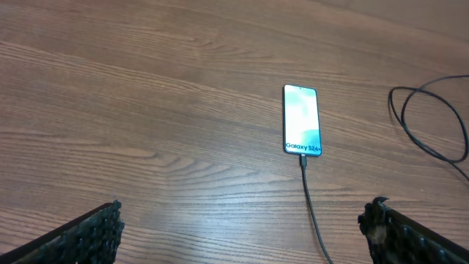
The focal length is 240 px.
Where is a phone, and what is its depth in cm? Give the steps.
Position in the image: (302, 131)
Endpoints: (283, 120), (318, 120)
Span in the image = 318 - 283 = 35 px
Real span ≈ 7.5 cm
Depth = focal length · real span / span in the image = 240 · 7.5 / 35 = 51.4 cm
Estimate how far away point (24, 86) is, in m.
0.421
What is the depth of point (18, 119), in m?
0.394
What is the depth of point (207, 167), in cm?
41.8
